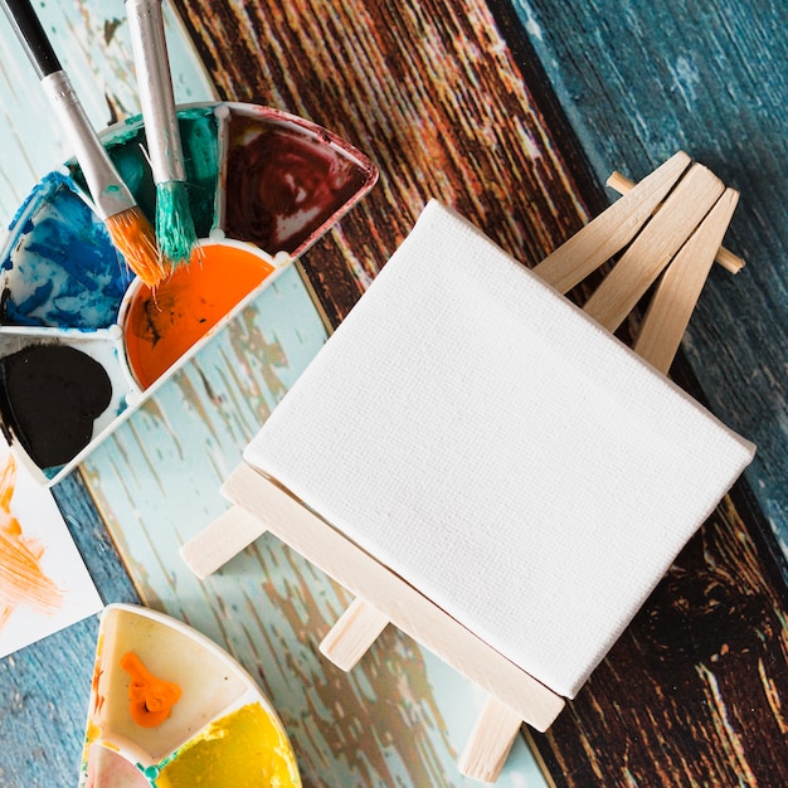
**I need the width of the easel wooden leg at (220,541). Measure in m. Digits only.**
0.010

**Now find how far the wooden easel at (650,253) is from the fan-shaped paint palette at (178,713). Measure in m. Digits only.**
0.168

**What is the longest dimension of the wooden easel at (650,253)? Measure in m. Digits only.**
0.147

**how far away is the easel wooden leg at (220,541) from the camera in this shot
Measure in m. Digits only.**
0.294

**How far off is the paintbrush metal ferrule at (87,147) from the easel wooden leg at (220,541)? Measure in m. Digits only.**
0.100

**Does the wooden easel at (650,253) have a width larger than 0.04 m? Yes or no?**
Yes

